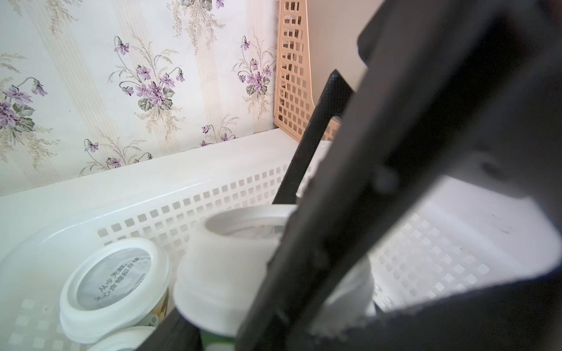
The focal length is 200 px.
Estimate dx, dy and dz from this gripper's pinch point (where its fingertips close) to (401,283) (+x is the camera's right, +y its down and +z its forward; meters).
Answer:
(0.151, 0.075, 0.144)

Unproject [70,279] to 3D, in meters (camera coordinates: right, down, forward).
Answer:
(-0.155, 0.075, 0.148)

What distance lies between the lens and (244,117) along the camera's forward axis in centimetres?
52.7

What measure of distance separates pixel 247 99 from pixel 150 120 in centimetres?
22.5

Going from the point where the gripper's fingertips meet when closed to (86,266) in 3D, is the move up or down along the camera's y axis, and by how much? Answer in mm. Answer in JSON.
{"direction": "down", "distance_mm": 19}

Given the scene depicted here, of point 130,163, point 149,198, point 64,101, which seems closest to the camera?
point 149,198

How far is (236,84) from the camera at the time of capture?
0.474 meters

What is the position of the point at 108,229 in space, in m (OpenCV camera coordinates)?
(-0.157, 0.049, 0.183)

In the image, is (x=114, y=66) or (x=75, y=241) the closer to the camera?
(x=75, y=241)

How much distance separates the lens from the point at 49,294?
0.140 metres

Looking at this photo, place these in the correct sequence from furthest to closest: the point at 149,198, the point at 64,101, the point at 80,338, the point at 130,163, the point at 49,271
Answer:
the point at 130,163, the point at 64,101, the point at 149,198, the point at 49,271, the point at 80,338

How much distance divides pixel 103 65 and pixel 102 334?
0.389 m

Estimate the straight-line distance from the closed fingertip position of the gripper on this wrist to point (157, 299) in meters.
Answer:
0.113

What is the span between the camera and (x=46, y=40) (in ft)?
0.955

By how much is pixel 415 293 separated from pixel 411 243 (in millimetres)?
55

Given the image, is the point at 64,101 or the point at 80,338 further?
the point at 64,101

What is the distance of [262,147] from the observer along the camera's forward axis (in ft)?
1.547

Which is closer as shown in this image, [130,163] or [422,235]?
[422,235]

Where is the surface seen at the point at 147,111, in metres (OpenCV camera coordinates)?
(-0.265, -0.116, 0.400)

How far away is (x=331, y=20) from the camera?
0.388 meters

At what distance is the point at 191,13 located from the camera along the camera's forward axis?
0.368m

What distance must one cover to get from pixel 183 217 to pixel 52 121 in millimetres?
324

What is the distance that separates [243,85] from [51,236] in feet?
1.381

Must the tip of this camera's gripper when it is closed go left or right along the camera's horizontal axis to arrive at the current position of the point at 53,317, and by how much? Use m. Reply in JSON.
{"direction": "left", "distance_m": 0.155}

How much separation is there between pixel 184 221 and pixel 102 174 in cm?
26.7

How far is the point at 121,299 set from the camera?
141 millimetres

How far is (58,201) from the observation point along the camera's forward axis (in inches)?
12.30
